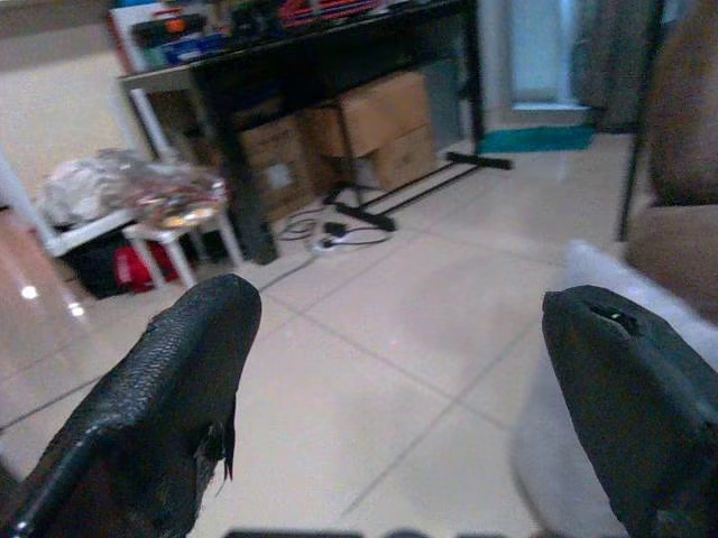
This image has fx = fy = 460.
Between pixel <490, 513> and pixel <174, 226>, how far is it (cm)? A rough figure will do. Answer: roughly 116 cm
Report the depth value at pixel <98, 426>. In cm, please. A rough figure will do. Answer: roughly 6 cm
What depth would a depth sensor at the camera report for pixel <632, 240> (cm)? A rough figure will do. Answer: roughly 68 cm
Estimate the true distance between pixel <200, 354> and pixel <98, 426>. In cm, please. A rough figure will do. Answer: roughly 2 cm
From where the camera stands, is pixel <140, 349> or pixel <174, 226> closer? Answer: pixel <140, 349>
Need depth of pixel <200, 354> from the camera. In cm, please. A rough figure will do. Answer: roughly 7 cm
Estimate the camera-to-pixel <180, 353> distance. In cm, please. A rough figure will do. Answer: roughly 7 cm
